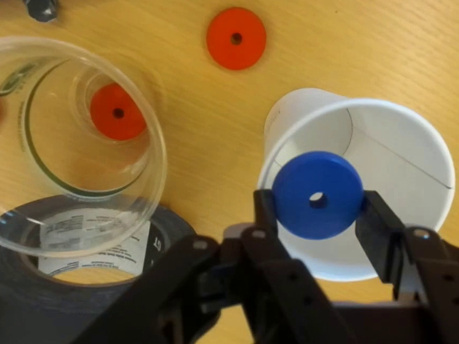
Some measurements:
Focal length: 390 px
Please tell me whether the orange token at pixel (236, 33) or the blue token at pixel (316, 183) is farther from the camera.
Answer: The orange token is the farther one.
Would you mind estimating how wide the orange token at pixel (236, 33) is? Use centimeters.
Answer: That'd be about 3.6 centimeters.
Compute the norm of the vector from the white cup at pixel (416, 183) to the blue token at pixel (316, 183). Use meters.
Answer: 0.060 meters or so.
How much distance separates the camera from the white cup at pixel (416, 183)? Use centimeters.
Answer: It's 18.9 centimeters away.
